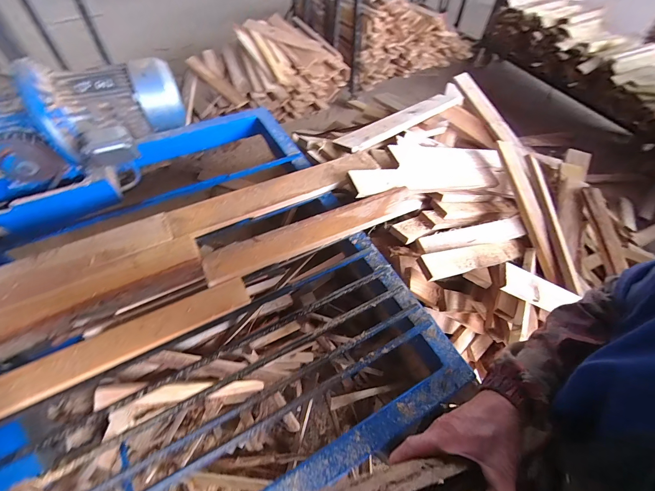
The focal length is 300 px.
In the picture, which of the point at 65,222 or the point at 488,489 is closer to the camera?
the point at 488,489

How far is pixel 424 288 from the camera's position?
0.71 m

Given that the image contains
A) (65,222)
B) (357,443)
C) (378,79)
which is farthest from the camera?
(378,79)

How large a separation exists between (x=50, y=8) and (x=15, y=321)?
2.01 metres

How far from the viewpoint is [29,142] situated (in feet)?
1.91

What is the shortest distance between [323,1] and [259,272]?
7.004 feet

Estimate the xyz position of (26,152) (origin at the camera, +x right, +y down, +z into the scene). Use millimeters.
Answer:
(-582, -179, 579)

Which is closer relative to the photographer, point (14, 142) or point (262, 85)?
point (14, 142)

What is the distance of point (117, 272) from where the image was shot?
1.742 ft

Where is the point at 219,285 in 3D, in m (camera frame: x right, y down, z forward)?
(-0.191, 0.071, 0.528)

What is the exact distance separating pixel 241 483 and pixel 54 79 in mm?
1227

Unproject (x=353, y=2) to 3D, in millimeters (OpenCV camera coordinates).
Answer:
(137, -1304, 1608)

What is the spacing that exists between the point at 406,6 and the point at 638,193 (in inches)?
61.99

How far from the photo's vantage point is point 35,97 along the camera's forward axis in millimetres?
535

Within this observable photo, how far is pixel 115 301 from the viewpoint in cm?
49.5

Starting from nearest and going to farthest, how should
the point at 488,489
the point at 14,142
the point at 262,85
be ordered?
the point at 488,489 < the point at 14,142 < the point at 262,85

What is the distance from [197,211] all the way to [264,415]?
900 millimetres

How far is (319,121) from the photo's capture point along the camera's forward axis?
7.335 ft

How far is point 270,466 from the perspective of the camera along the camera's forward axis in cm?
105.1

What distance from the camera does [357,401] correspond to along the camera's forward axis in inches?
46.36

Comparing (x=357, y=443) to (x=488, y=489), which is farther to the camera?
(x=357, y=443)

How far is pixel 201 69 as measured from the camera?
63.25 inches

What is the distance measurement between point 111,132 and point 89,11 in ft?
5.51
